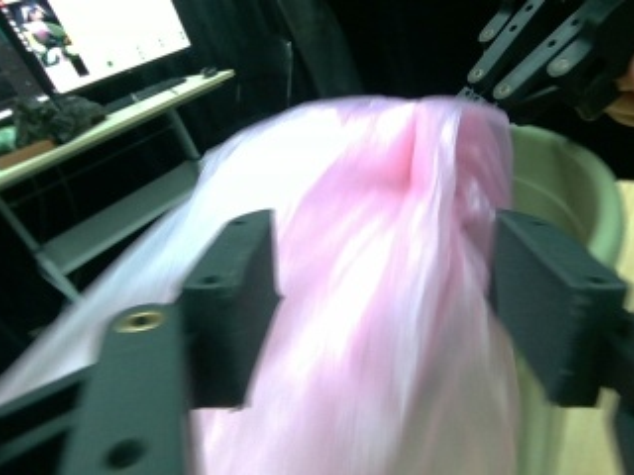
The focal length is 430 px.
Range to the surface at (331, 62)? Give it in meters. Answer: It's roughly 1.460 m from the lens.
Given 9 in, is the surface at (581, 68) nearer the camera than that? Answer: Yes
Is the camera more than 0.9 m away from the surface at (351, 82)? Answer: Yes
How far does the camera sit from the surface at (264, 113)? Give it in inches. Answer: Around 92.5 in.
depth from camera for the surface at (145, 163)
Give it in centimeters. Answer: 204.7 cm from the camera.
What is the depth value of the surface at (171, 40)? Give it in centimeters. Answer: Close to 191.7 cm.
